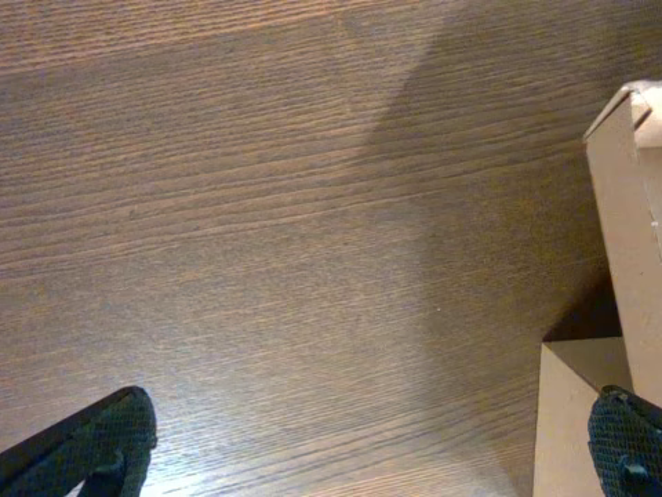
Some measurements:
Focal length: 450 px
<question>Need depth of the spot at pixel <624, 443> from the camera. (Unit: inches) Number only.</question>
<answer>3.0</answer>
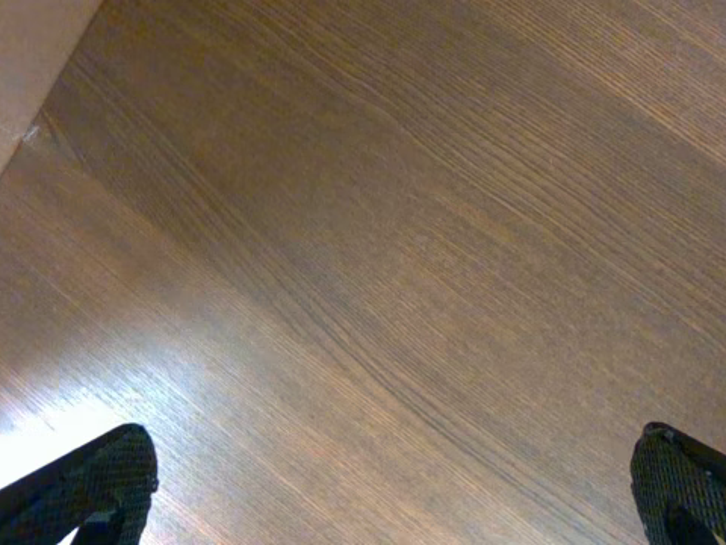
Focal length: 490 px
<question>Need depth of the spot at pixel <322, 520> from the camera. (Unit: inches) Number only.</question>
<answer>15.2</answer>
